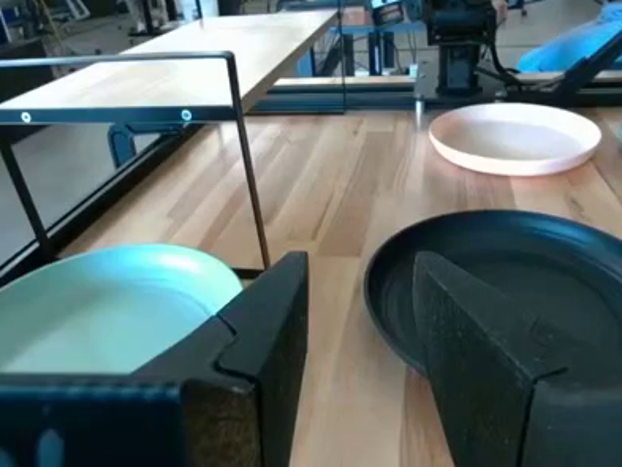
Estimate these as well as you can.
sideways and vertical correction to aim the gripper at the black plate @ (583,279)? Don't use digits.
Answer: Right by eighteen centimetres, down by thirteen centimetres.
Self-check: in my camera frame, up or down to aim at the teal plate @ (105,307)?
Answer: Down.
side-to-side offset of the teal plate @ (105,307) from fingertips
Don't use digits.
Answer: Left by eighteen centimetres.
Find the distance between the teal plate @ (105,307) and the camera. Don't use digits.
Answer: Thirty-nine centimetres.
